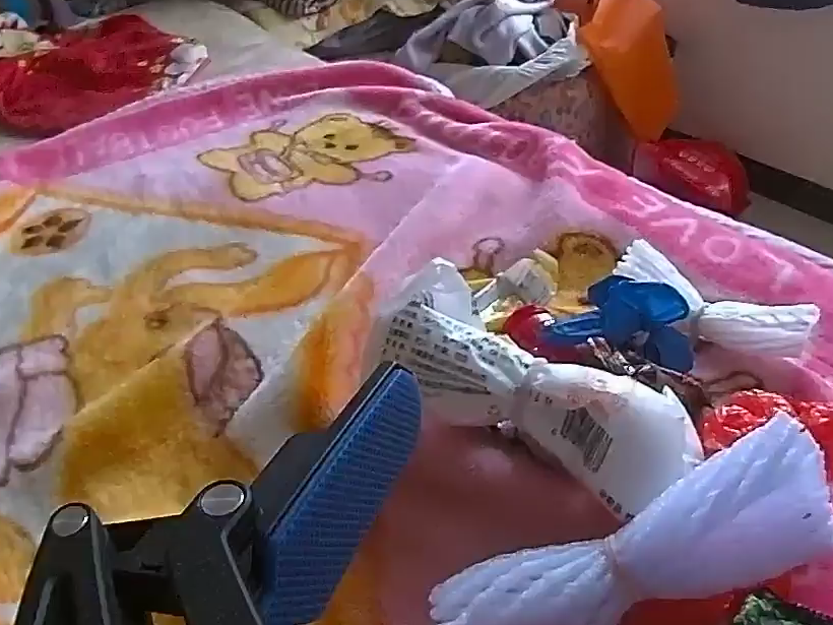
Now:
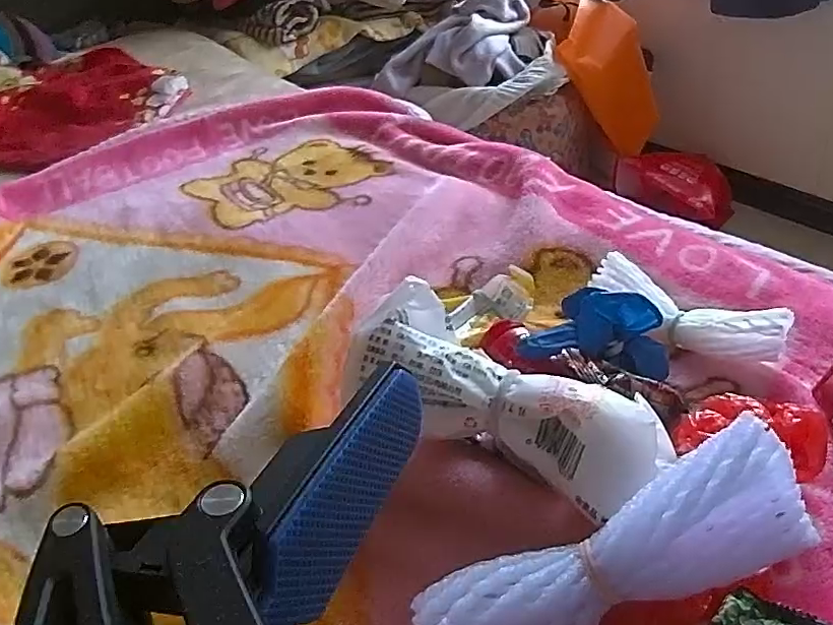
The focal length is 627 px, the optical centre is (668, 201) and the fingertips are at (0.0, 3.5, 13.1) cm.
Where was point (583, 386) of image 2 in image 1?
[612, 378]
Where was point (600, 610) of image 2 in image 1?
[623, 606]
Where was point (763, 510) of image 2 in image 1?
[791, 511]
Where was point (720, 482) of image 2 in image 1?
[752, 482]
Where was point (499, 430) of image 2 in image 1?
[523, 419]
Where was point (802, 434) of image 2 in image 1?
[827, 434]
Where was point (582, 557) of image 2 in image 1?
[607, 553]
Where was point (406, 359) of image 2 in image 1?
[430, 344]
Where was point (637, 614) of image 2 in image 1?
[659, 611]
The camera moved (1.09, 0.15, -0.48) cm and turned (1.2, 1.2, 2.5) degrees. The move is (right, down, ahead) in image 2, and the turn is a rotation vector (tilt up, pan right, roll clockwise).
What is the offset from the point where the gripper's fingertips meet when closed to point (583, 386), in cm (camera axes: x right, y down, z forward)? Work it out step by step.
Match in image 1: (612, 378)
Lens distortion: too large to triangulate
Estimated depth ≈ 24.9 cm
Right of the camera ≈ -3.5 cm
Down from the camera ≈ 7.6 cm
From the fingertips = (right, down, depth) - fingertips = (-3.5, 7.6, 24.9) - (0.0, 3.5, 13.1) = (-3.5, 4.1, 11.8) cm
Would the fingertips close on that exact spot? no
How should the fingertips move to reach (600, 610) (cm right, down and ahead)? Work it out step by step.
Match in image 1: (623, 606)
Lens distortion: too large to triangulate
Estimated depth ≈ 18.6 cm
Right of the camera ≈ -2.4 cm
Down from the camera ≈ 14.4 cm
From the fingertips = (right, down, depth) - fingertips = (-2.4, 14.4, 18.6) - (0.0, 3.5, 13.1) = (-2.4, 10.9, 5.5) cm
Would the fingertips close on that exact spot? no
